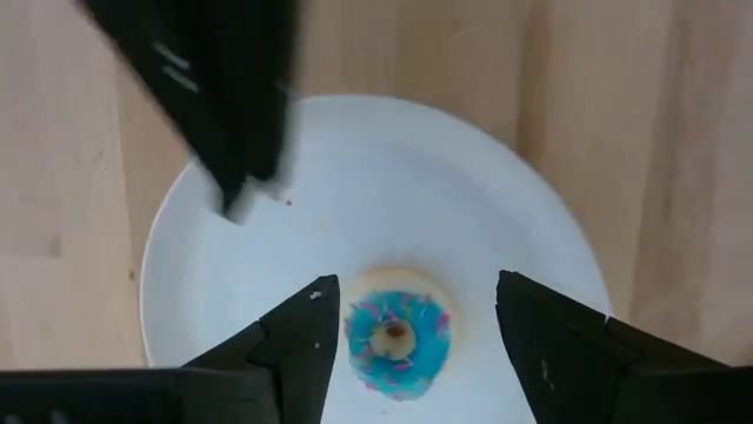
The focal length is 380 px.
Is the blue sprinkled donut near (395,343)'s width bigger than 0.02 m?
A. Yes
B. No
A
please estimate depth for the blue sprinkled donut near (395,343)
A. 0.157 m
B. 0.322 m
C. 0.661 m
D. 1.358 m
A
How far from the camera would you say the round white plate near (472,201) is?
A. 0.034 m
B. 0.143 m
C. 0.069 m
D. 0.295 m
B
